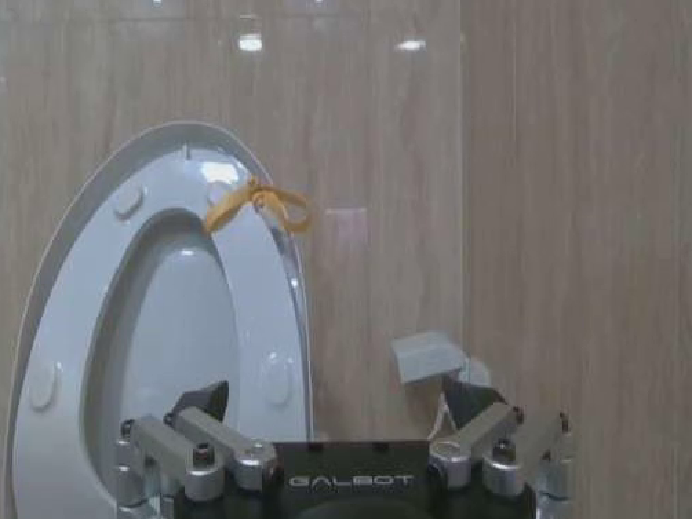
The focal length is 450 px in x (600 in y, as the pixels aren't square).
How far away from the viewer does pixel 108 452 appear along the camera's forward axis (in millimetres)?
580

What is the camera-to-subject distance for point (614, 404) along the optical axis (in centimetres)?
43.8

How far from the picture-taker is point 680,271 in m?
0.358

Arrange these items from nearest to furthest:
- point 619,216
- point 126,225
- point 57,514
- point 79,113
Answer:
point 619,216 → point 57,514 → point 126,225 → point 79,113

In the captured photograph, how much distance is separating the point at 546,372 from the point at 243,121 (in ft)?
2.090

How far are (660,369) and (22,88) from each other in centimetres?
107.9

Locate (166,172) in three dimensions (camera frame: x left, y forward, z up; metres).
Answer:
(0.263, 0.639, 0.095)

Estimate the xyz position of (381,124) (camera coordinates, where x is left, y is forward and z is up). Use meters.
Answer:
(-0.070, 0.898, 0.202)

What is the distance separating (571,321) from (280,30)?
670 millimetres

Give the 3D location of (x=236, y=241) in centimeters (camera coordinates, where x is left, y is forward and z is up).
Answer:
(14.9, 60.3, 1.8)

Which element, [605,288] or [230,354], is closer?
[605,288]

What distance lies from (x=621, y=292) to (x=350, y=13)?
2.177 ft

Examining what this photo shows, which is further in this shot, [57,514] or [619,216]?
[57,514]

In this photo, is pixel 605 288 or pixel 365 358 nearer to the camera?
pixel 605 288

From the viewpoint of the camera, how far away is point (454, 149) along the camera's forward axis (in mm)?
900

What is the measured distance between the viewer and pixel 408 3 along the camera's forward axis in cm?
90.5

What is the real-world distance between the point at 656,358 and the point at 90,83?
96.9 cm

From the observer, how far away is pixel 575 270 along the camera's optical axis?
503 mm

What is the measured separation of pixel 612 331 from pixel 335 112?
0.598m

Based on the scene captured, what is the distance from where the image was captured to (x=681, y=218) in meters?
0.356

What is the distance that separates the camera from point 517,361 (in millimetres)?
655

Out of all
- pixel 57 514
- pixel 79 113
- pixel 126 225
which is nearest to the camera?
pixel 57 514

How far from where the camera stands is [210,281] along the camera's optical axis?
62.8 cm
